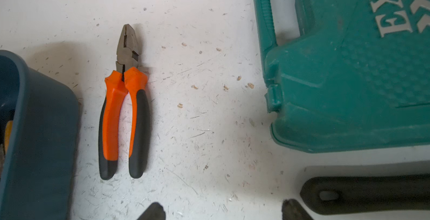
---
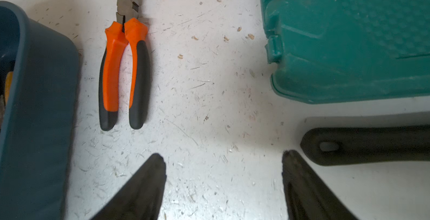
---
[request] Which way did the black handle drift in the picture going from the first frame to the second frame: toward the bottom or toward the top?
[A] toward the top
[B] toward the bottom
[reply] [A] toward the top
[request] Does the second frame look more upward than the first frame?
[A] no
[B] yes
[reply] [A] no
